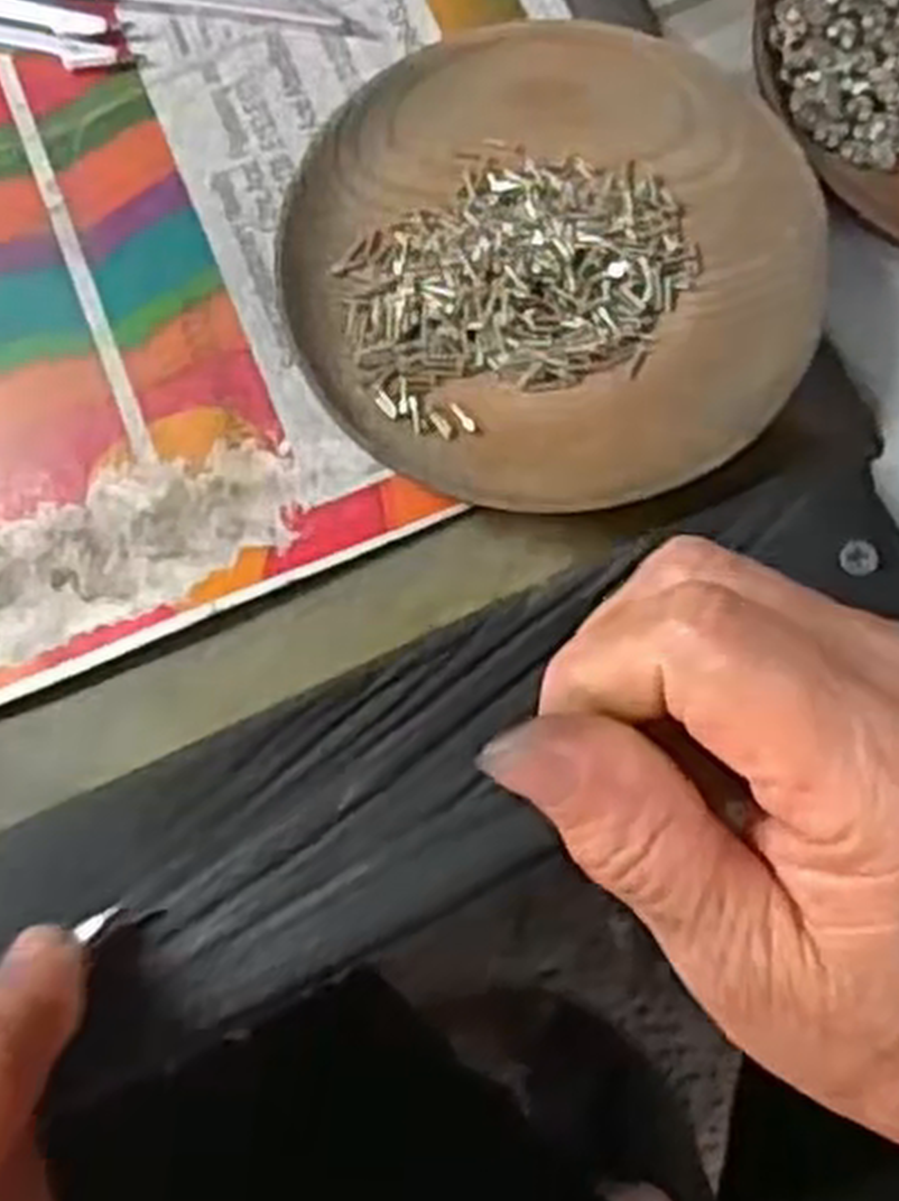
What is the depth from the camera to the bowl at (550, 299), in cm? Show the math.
Opposite edges: (277, 268), (827, 268)
Real size across the line of sight ≈ 12.2 cm
Size in pixels = 827 − 277 = 550 px
Focal length ≈ 1320 px
Distance = focal length × real size / size in pixels = 1320 × 12.2 / 550 = 29.3 cm
